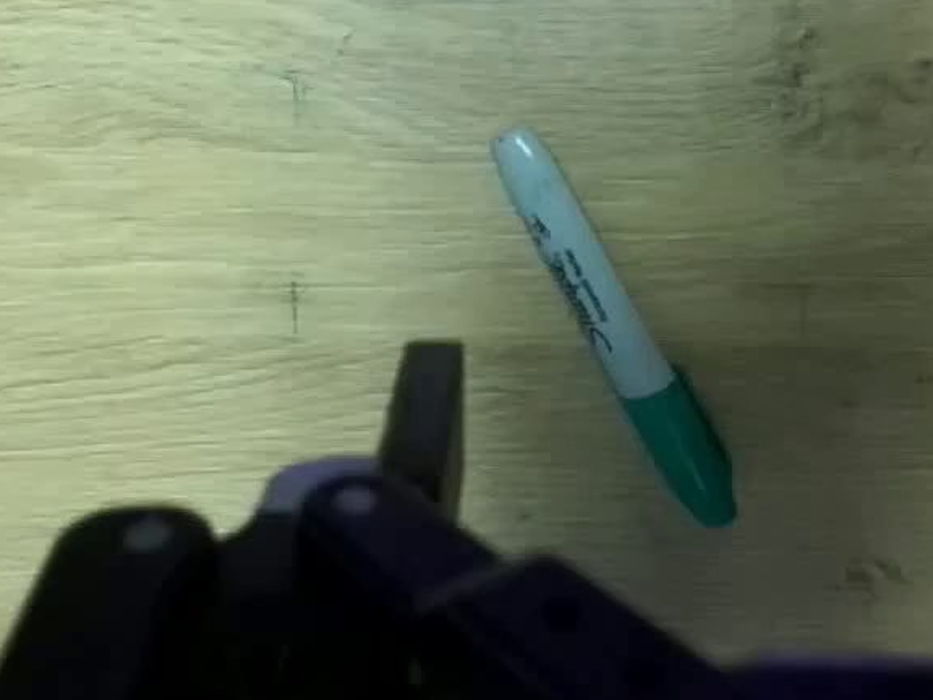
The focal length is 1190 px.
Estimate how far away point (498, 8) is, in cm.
33.3
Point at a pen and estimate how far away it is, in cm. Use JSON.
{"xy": [650, 389], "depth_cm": 35.6}
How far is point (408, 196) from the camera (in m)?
0.351
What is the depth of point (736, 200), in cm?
35.0
